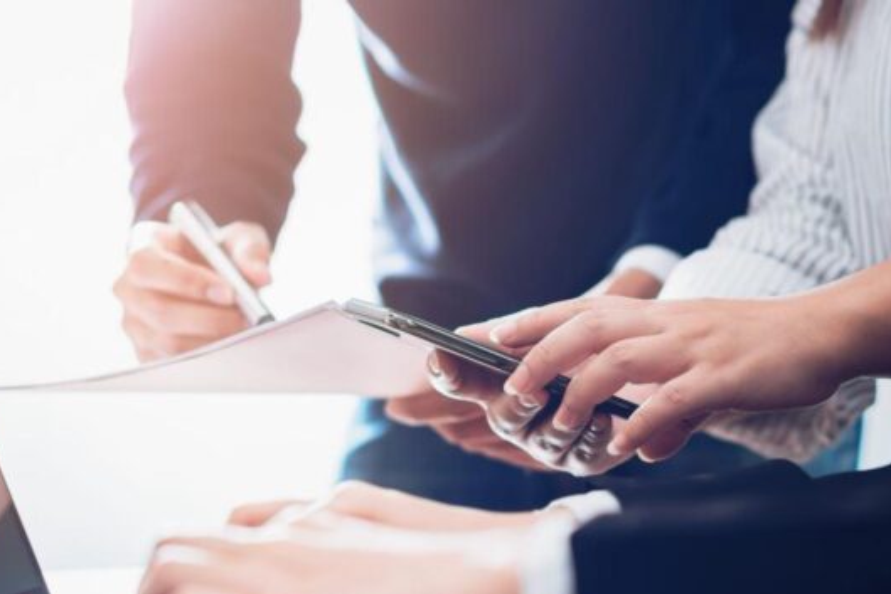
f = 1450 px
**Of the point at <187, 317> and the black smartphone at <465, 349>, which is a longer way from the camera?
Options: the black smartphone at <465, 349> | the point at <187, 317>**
the point at <187, 317>

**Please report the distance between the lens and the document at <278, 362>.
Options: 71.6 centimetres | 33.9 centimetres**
71.6 centimetres

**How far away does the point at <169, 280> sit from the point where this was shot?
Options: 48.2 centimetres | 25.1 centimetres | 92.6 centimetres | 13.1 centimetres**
92.6 centimetres

